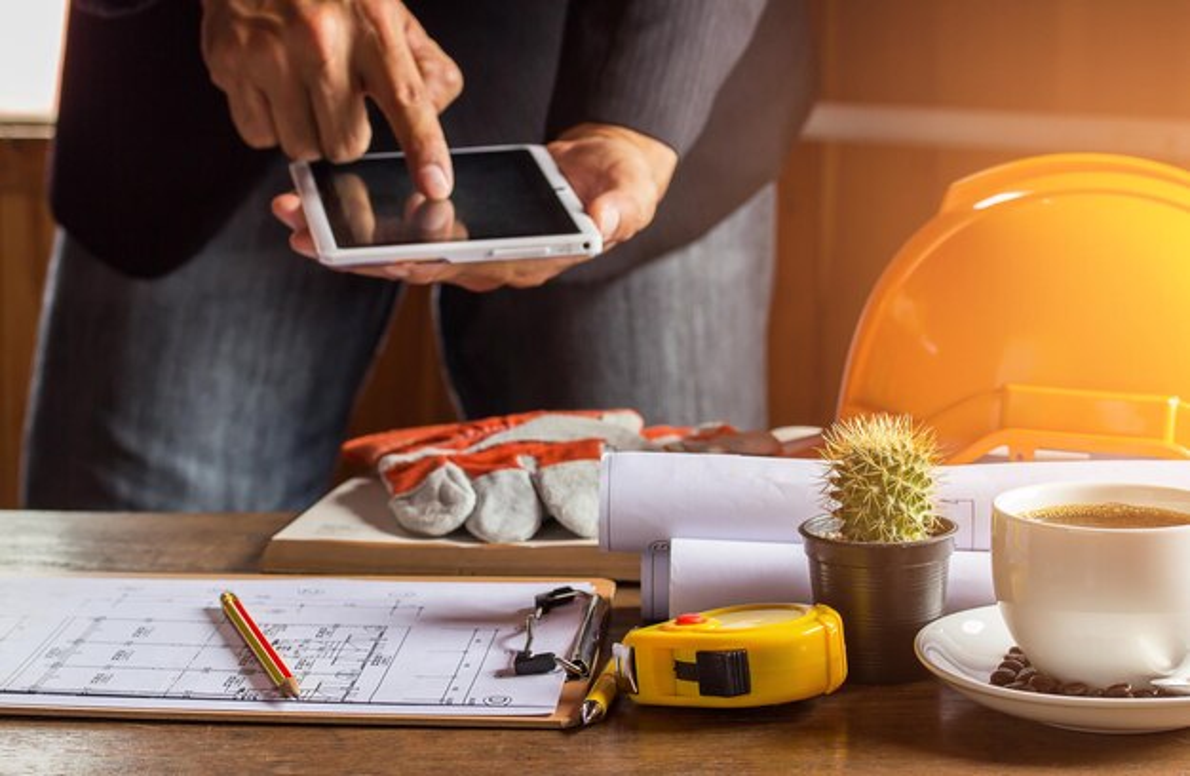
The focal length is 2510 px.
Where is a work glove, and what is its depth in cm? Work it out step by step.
Position in the image: (504, 470)
Edges: (352, 459), (729, 428)
Size in pixels = √((729 - 352)² + (459 - 428)²) = 378 px
Real size ≈ 18.0 cm
Depth = focal length · real size / size in pixels = 2510 · 18.0 / 378 = 119.5 cm
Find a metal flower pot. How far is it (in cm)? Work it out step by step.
Position in the image: (879, 596)
Edges: (829, 516), (911, 679)
Size in pixels = √((911 - 829)² + (679 - 516)²) = 182 px
Real size ≈ 7.0 cm
Depth = focal length · real size / size in pixels = 2510 · 7.0 / 182 = 96.5 cm
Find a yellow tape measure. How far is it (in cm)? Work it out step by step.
Position in the image: (734, 657)
Edges: (616, 668), (843, 647)
Size in pixels = √((843 - 616)² + (668 - 647)²) = 228 px
Real size ≈ 8.3 cm
Depth = focal length · real size / size in pixels = 2510 · 8.3 / 228 = 91.4 cm
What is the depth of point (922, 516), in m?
0.966
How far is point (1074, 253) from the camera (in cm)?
108.6
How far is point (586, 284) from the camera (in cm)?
176.6
